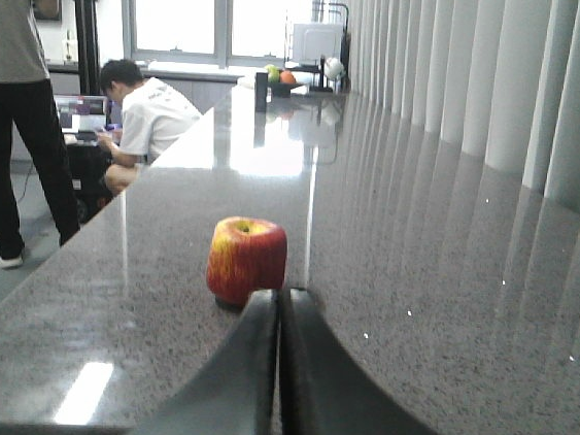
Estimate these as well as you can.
Q1. Is it the spot at pixel (x=411, y=423) or the apple seen at (x=248, y=259) that's closer to the camera?
A1. the spot at pixel (x=411, y=423)

Q2. Find the distance between the spot at pixel (x=421, y=66) and the camera.
A2. 61.8 inches

Q3. What's the camera's distance to the spot at pixel (x=3, y=304)?
A3. 16.2 inches

Q4. So how far away from us is the spot at pixel (x=227, y=412) in this picture?
A4. 2.8 inches

Q5. Is the spot at pixel (x=563, y=11) at less than 70 inches from the camera? (yes/no)
A5. yes

Q6. what is distance of the spot at pixel (x=373, y=360) to the camera
A6. 14.5 inches

Q7. Give the depth of the spot at pixel (x=515, y=422) relative to the camera.
A7. 12.5 inches

Q8. Measure how far the spot at pixel (x=3, y=304) and the apple seen at (x=248, y=259) are from each other.
A8. 8.0 inches

